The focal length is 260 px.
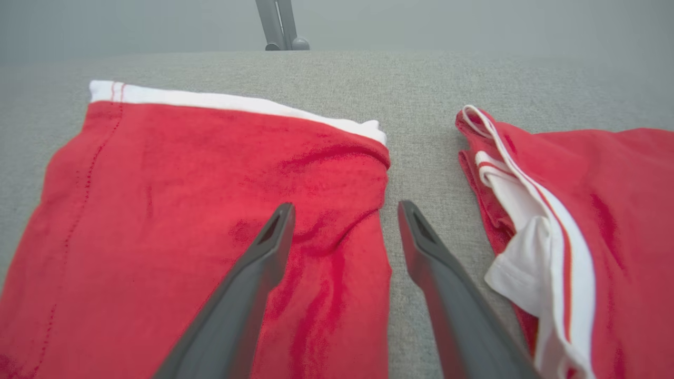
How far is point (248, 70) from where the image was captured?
0.911 ft

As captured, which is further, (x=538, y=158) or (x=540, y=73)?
(x=540, y=73)

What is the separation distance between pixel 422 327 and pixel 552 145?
134 mm

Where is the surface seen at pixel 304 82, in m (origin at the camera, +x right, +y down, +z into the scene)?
(-0.032, -0.105, 0.252)

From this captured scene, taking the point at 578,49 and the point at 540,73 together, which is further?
the point at 578,49

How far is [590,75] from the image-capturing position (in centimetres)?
24.6

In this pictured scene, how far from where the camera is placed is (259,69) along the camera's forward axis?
0.911 feet

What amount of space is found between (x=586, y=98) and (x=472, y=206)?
6.94 inches

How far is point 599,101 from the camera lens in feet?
0.708

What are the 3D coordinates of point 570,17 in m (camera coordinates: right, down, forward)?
(0.449, -0.334, 0.472)

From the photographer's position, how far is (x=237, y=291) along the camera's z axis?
69 millimetres

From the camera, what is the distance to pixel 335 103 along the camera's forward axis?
22.4 cm

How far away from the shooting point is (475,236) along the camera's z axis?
0.473ft

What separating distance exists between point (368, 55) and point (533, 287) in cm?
26.8

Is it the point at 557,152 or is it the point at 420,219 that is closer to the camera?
the point at 420,219

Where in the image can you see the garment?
[185,210]

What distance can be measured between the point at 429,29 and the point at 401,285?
58.1cm

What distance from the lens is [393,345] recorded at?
0.119 m
